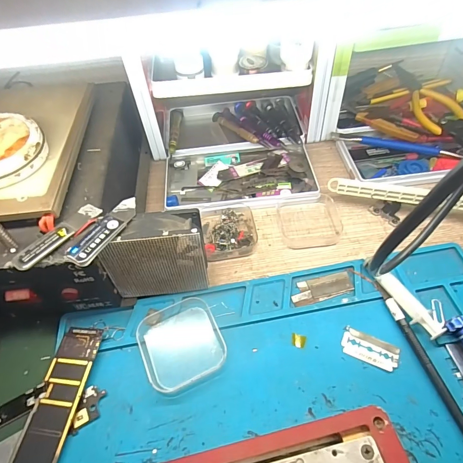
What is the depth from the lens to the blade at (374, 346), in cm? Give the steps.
Opposite edges: (341, 339), (399, 362)
Actual span across the view ≈ 5.0 cm
Apparent span = √((399 - 341)² + (362 - 339)²) = 62 px
Focal length ≈ 330 px
Depth = focal length · actual span / apparent span = 330 · 5.0 / 62 = 26.6 cm
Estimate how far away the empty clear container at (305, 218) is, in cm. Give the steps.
Opposite edges: (276, 221), (341, 221)
Actual span across the view ≈ 6.9 cm
Apparent span = 341 - 276 = 65 px
Depth = focal length · actual span / apparent span = 330 · 6.9 / 65 = 35.0 cm
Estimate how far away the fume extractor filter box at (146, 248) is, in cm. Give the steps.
Opposite edges: (98, 255), (206, 254)
Actual span across the view ≈ 9.2 cm
Apparent span = √((206 - 98)² + (255 - 254)²) = 108 px
Depth = focal length · actual span / apparent span = 330 · 9.2 / 108 = 28.1 cm
